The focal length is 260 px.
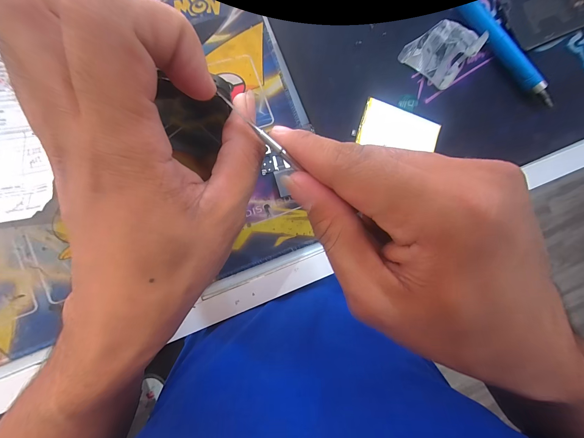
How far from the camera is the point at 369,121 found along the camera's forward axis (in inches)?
11.17

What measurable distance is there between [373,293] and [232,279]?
0.182 m

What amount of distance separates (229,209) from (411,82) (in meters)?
0.289

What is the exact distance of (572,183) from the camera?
169.0cm

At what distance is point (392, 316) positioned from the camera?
0.340ft

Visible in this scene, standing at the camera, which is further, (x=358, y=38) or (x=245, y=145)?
(x=358, y=38)

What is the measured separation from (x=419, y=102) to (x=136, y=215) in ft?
1.051

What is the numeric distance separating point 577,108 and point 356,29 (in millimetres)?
302

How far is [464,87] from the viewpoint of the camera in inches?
12.21

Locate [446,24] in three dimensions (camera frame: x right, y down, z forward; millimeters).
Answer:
(176, -221, 296)

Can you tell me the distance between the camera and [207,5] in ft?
0.883

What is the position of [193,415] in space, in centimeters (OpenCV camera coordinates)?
(-6.1, 12.2, 16.1)

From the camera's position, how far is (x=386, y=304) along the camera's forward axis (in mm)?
104

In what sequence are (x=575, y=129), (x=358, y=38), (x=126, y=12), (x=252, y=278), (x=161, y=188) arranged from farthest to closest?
(x=575, y=129), (x=358, y=38), (x=252, y=278), (x=161, y=188), (x=126, y=12)

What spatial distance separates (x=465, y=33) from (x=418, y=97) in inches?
3.49

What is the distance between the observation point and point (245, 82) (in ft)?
0.886

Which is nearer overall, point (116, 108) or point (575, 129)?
point (116, 108)

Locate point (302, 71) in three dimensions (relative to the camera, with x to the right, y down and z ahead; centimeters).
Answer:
(1.1, -15.9, 28.0)

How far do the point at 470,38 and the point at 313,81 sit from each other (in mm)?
194

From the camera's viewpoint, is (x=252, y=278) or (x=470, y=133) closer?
(x=252, y=278)

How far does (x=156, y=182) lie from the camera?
9.6 centimetres

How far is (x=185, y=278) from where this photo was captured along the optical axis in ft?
0.383

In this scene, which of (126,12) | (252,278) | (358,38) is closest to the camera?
(126,12)
